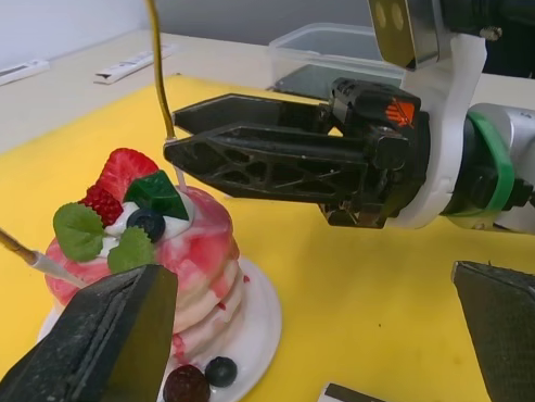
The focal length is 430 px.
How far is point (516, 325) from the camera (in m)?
0.077
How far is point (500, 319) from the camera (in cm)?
8.2
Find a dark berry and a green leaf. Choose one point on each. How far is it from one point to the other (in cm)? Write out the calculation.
Dark berry: at (221, 369), depth ≈ 19.5 cm
Green leaf: at (78, 228), depth ≈ 17.0 cm
Difference across the image ≈ 8.3 cm
Depth difference = 19.5 − 17.0 = 2.5 cm
Distance = √(difference across the image² + depth difference²) = √(8.3² + 2.5²) = 8.7 cm
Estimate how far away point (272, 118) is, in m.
0.197
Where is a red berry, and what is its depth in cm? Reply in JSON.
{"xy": [98, 199], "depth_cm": 17.4}
